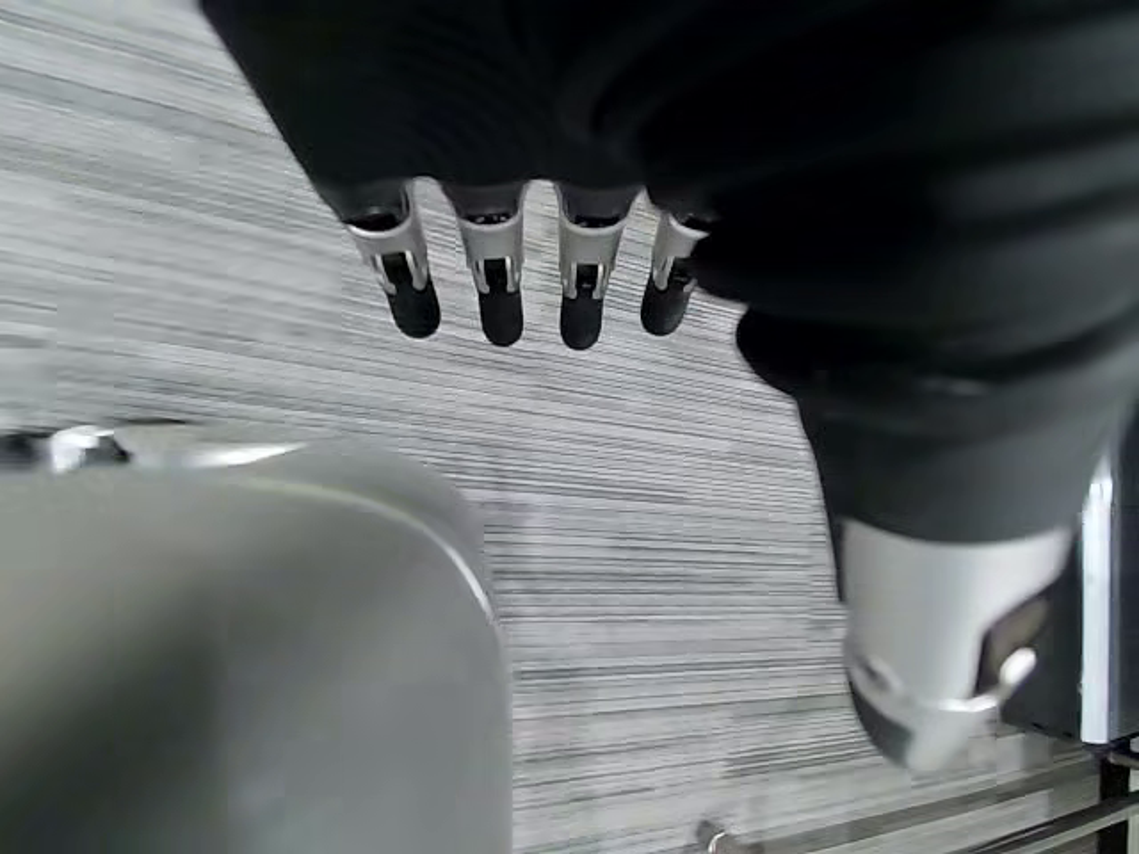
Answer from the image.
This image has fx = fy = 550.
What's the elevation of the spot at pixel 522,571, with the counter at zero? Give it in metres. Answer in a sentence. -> It's 0.000 metres up.
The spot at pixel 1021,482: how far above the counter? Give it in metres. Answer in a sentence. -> Its height is 0.609 metres.
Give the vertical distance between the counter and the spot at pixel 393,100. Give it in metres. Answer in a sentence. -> It's 0.580 metres up.
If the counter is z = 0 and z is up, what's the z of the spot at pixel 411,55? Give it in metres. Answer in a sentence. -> Its height is 0.588 metres.
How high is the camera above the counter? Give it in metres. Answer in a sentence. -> It's 0.648 metres up.
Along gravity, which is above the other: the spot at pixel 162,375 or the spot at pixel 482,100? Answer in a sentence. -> It's the spot at pixel 482,100.
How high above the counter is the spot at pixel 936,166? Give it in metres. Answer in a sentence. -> It's 0.618 metres up.
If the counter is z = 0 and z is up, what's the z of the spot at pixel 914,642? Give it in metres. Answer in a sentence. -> It's 0.592 metres up.
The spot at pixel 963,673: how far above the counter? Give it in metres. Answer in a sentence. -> Its height is 0.593 metres.
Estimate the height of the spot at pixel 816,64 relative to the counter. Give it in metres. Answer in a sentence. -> Its height is 0.615 metres.
